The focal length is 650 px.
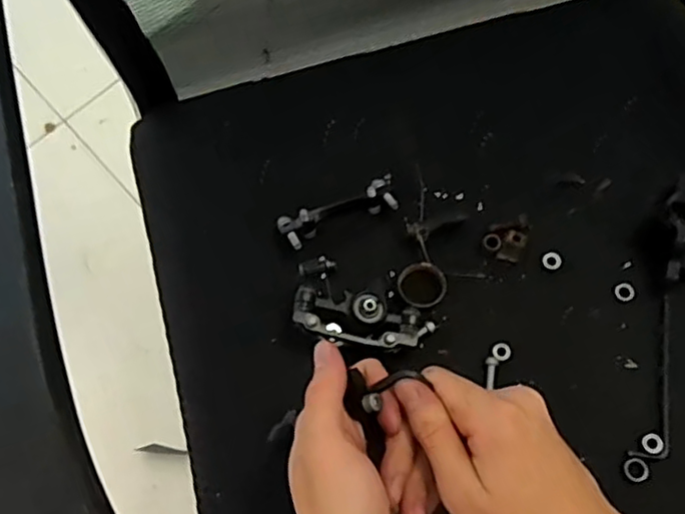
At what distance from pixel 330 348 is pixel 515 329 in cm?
16.0

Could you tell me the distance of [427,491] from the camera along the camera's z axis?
1.044 feet

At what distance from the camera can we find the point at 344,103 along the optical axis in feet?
1.657

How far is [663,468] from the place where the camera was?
39.1 cm

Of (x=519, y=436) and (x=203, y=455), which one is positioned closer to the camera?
(x=519, y=436)

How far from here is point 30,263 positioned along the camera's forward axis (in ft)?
0.825

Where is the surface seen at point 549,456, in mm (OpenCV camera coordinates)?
(98, 94, 301)

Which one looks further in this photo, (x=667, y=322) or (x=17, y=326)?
(x=667, y=322)

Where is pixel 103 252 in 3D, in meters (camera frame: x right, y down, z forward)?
(-0.352, -0.005, 0.962)

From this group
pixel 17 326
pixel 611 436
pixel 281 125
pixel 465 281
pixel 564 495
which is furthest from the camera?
pixel 281 125

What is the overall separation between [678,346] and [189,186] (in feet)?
1.175

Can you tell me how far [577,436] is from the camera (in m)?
0.402

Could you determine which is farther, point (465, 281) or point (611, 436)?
point (465, 281)

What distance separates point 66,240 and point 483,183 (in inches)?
27.24

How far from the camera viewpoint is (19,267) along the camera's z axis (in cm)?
24.6

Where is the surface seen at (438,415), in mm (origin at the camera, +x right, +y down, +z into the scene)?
(47, 77, 313)

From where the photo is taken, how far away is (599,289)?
44.1 centimetres

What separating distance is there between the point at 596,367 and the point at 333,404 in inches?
8.05

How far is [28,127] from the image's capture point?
1.040m

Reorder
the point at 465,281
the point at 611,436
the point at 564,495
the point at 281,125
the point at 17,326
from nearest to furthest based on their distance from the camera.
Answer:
the point at 17,326
the point at 564,495
the point at 611,436
the point at 465,281
the point at 281,125

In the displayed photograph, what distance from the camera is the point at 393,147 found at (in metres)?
0.493

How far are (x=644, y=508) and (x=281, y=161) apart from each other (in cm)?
33.4

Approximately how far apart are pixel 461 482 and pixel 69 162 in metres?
0.886
